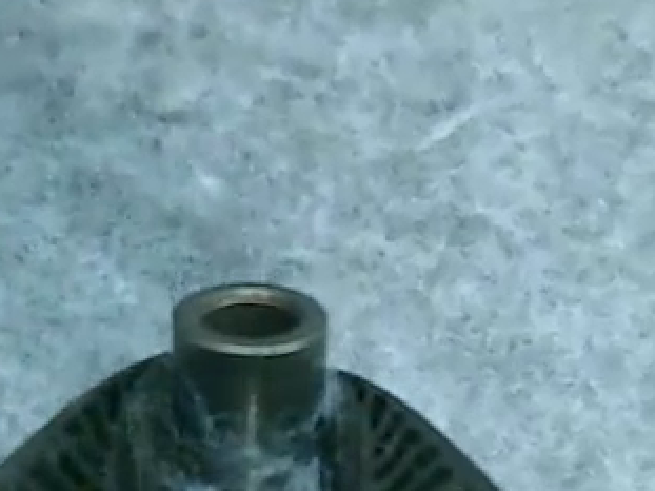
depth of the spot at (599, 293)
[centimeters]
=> 15.9
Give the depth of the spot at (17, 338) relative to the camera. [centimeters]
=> 15.4
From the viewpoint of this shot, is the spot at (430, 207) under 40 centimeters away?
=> yep
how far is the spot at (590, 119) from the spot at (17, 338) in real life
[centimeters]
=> 10.1
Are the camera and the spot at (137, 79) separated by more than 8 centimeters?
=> yep
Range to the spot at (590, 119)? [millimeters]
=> 160
